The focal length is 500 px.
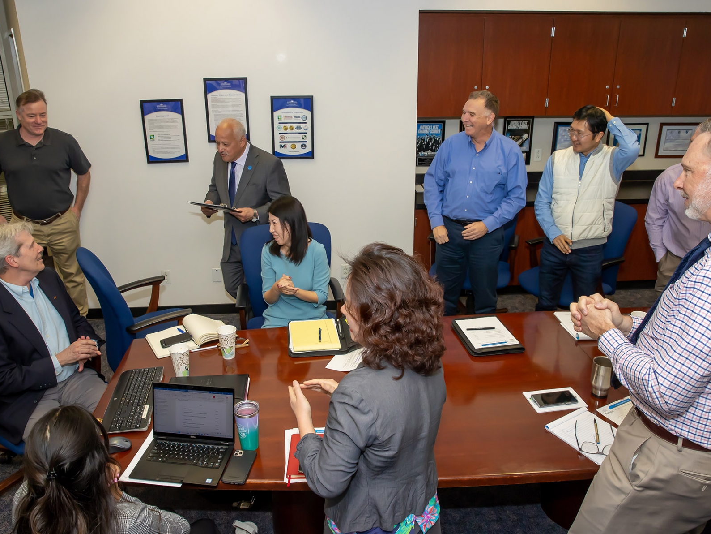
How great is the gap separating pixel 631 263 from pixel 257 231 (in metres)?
3.62

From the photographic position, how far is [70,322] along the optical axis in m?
2.40

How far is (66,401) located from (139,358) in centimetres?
45

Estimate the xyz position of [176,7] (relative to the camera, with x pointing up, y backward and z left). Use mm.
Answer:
(1933, -3679, 1335)

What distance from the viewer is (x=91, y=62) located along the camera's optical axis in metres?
3.75

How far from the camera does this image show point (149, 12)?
12.1ft

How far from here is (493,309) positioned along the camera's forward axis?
359cm

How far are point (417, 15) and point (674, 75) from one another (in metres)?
2.48

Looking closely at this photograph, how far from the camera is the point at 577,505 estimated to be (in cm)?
208

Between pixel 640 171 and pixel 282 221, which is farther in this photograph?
pixel 640 171

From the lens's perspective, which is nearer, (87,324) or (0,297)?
(0,297)

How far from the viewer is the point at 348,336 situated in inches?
88.0

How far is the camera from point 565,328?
2368 mm

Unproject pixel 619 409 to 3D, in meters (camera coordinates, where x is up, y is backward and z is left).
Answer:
(-0.51, -1.78, -0.94)

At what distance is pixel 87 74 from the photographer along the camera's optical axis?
3.77 meters

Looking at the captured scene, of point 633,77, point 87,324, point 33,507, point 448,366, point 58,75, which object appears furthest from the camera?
point 633,77

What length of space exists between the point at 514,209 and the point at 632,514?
2.23 meters

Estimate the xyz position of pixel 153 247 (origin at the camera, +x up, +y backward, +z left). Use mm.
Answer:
(170, -4208, 1730)

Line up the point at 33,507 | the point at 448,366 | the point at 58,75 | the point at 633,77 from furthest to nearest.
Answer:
the point at 633,77 > the point at 58,75 > the point at 448,366 > the point at 33,507

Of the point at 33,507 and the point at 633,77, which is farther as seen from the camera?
the point at 633,77

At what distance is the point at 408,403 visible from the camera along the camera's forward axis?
1189 millimetres

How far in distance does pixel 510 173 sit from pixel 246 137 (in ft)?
6.63

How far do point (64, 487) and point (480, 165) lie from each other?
2919 mm
